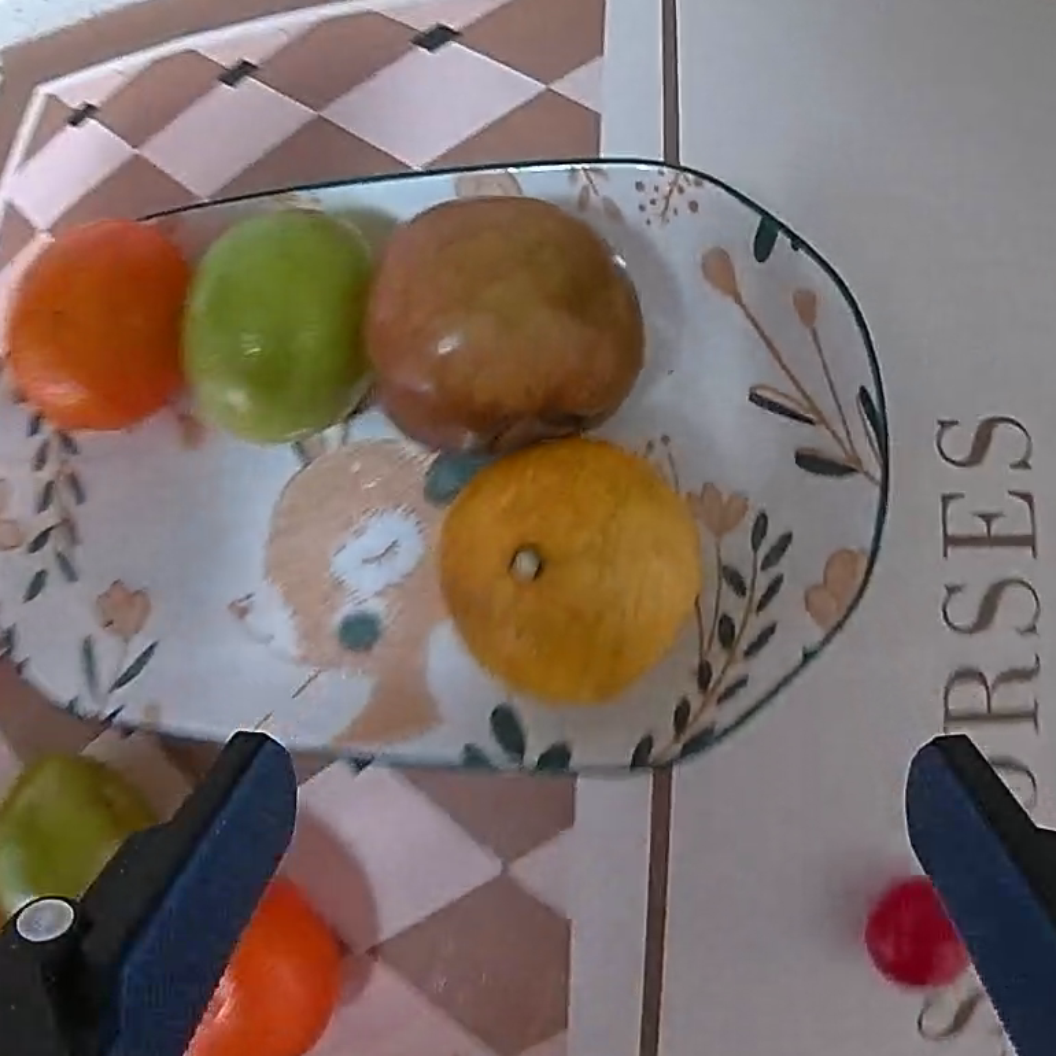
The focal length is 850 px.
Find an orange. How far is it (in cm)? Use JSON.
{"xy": [96, 313], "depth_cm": 19.7}
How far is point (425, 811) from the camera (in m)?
0.217
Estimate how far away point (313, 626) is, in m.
0.222
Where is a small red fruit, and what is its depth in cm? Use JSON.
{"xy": [912, 938], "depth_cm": 17.5}
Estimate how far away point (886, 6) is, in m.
0.250
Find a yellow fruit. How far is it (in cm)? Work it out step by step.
Location: (569, 554)
Edge pixels: (475, 659), (659, 476)
Apparent size = √((659 − 475)² + (659 − 476)²) = 260 px
Actual size ≈ 5.3 cm
Distance from the camera = focal length × actual size ÷ apparent size = 850 × 5.3 ÷ 260 = 17.3 cm
